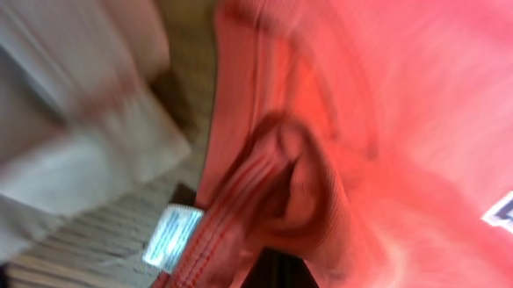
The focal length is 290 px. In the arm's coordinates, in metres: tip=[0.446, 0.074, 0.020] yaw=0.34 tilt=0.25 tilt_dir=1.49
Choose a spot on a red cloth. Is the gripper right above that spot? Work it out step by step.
Red cloth: pixel (387, 119)
Going straight down, the gripper lands at: (275, 230)
Gap right in the picture ≈ 0.046 m
Gap up in the picture ≈ 0.044 m
Picture right, in the arm's axes = (cos(yaw), sin(yaw)) = (cos(0.34), sin(0.34)) = (0.943, 0.333)
Picture up, in the arm's axes = (-sin(yaw), cos(yaw)) = (-0.333, 0.943)
Move = gap right · picture right + gap up · picture up = 0.046 · (0.943, 0.333) + 0.044 · (-0.333, 0.943) = (0.029, 0.057) m
Target = tip + move = (0.446, 0.074) + (0.029, 0.057) = (0.475, 0.131) m
Distance to move = √(0.029² + 0.057²) = 0.064 m
Lined up (within 0.02 m)? 0.064 ≥ 0.02, so no
